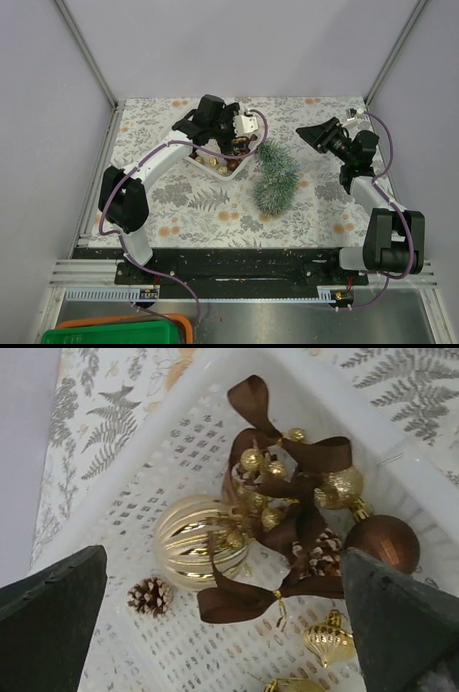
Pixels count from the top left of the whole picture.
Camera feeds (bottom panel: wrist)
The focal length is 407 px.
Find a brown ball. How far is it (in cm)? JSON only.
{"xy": [382, 542], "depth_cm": 25.5}
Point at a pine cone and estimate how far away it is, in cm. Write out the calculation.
Location: (149, 595)
Endpoints: (131, 587), (168, 606)
Size in pixels = sqrt((168 - 131)^2 + (606 - 587)^2) = 42 px
Physical size ≈ 3.8 cm
Depth = focal length * physical size / size in pixels = 407 * 3.8 / 42 = 36.8 cm
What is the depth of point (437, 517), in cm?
18.8
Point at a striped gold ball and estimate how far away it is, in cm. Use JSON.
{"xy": [194, 542], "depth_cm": 28.8}
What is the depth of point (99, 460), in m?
0.442
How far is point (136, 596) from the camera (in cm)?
36.5
